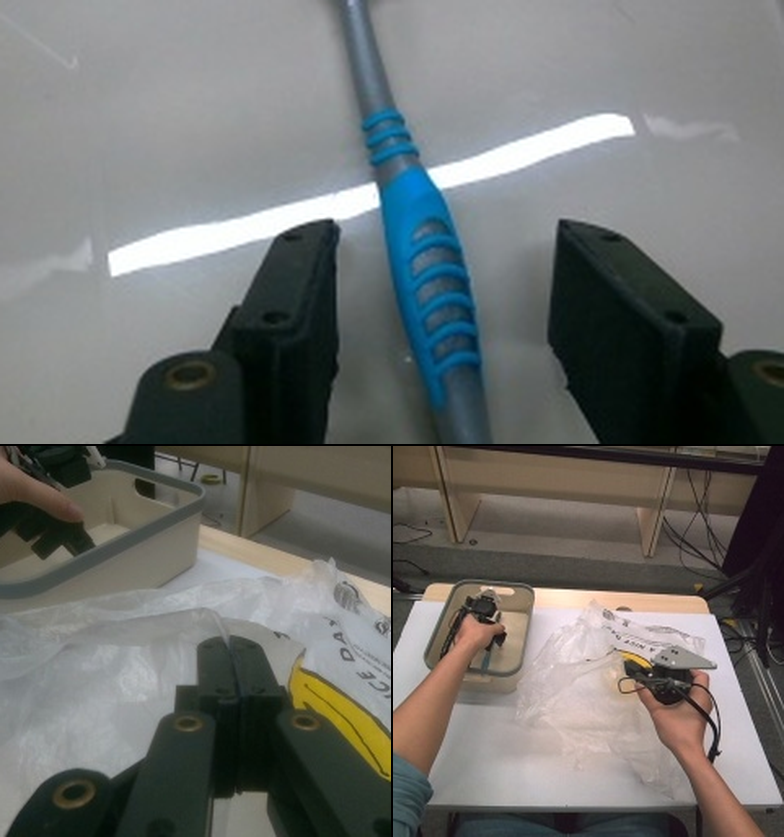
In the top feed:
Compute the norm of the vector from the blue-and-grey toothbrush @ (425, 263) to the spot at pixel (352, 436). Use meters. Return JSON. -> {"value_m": 0.038}
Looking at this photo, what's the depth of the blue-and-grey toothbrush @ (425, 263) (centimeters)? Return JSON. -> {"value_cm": 9.5}
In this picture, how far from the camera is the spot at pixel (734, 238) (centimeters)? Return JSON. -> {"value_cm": 11.6}
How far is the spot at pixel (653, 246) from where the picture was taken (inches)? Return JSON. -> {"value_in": 4.5}
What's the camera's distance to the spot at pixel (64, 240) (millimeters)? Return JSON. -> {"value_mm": 118}
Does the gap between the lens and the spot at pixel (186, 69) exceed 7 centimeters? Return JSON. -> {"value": true}
